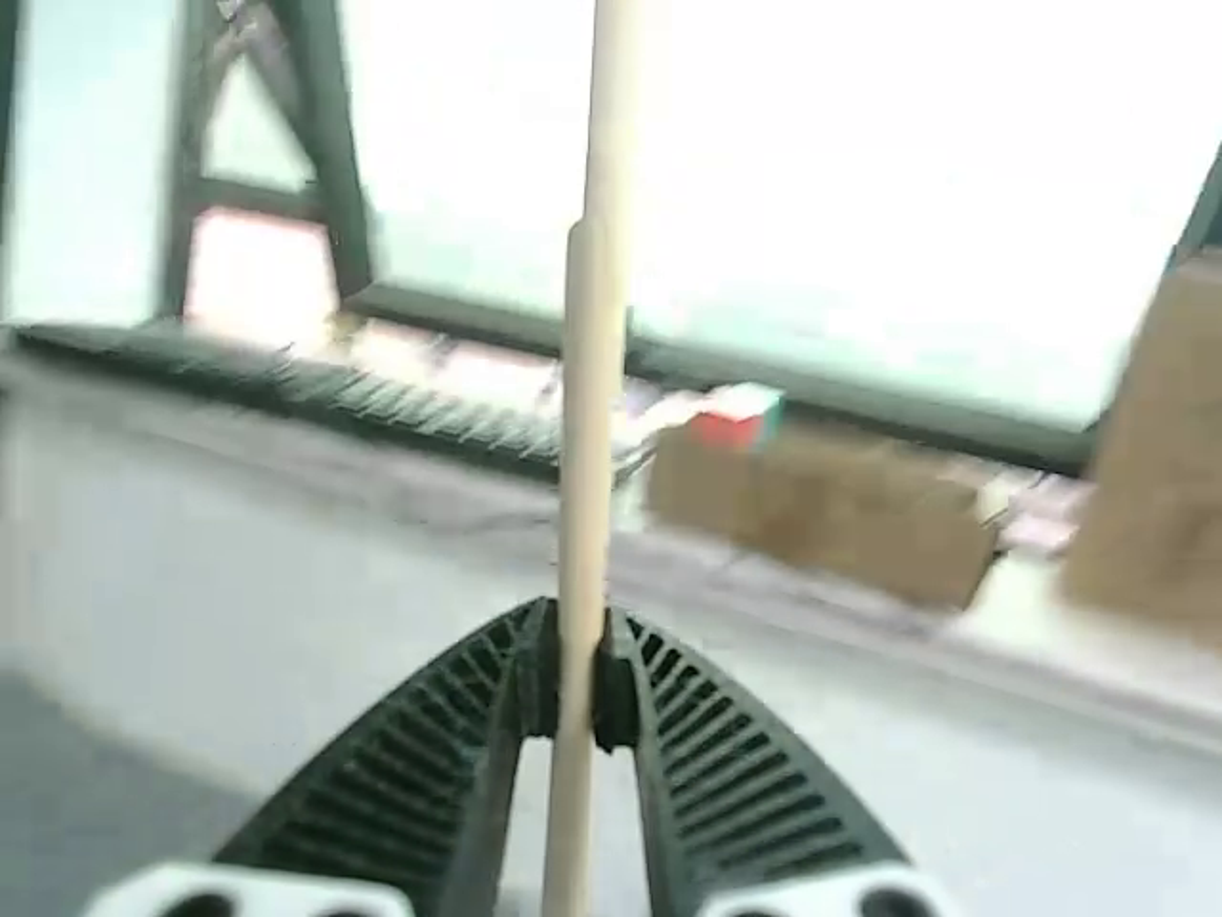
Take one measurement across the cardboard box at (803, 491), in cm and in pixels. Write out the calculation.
Real size ≈ 17.4 cm
Endpoints: (657, 448), (992, 548)
Size in the image = √((992 − 657)² + (548 − 448)²) = 350 px
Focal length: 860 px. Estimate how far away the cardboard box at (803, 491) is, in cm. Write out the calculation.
Depth = focal length × real size / size in the image = 860 × 17.4 / 350 = 42.8 cm
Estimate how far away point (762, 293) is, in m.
0.765
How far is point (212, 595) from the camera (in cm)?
62.2
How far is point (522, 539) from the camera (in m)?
0.501
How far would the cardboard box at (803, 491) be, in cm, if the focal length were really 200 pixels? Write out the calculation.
Depth = focal length × real size / size in the image = 200 × 17.4 / 350 = 9.9 cm
